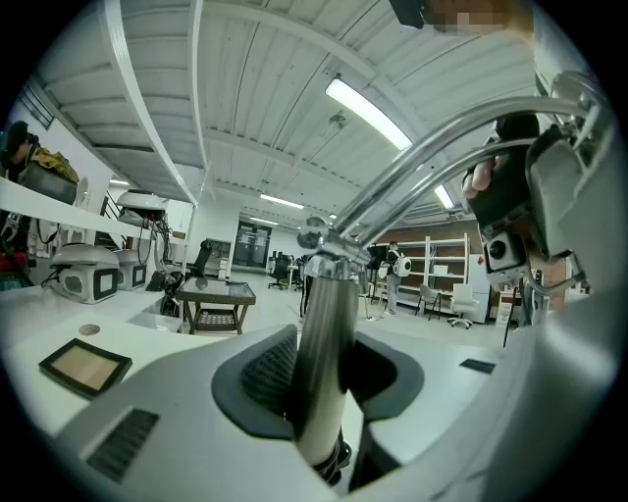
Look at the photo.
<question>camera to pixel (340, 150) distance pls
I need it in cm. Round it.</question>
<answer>218 cm</answer>
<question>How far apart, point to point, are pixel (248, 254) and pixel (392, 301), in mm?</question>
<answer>4211 mm</answer>
